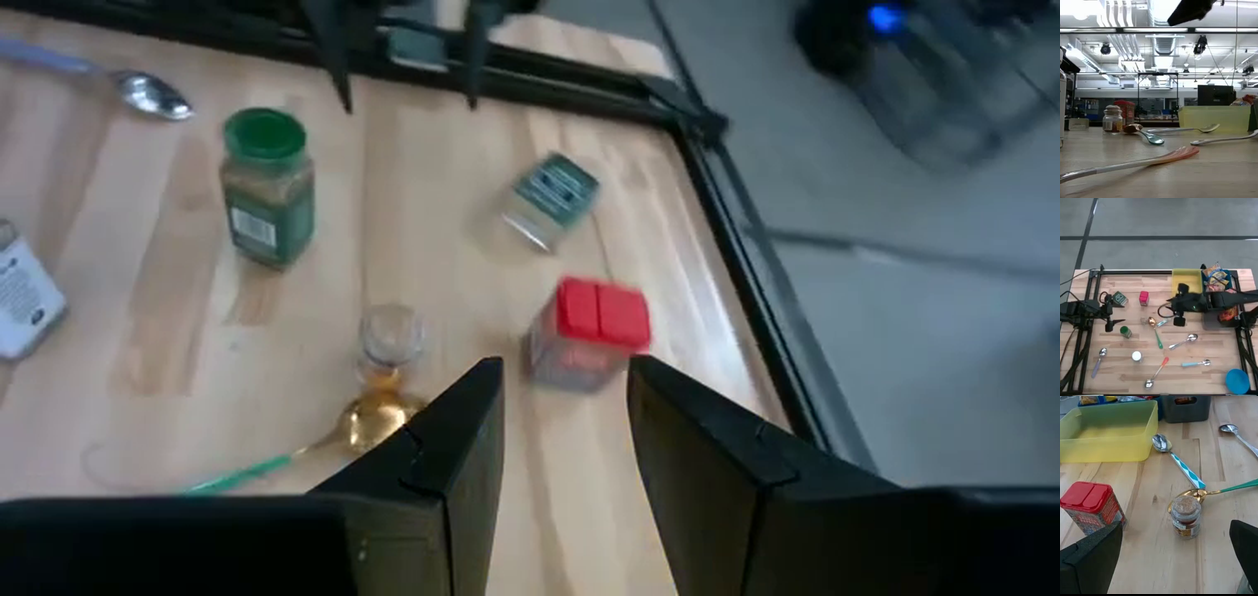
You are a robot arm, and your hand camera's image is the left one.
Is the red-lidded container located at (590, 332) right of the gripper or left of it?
Right
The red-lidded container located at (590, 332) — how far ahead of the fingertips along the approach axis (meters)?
Approx. 0.214 m
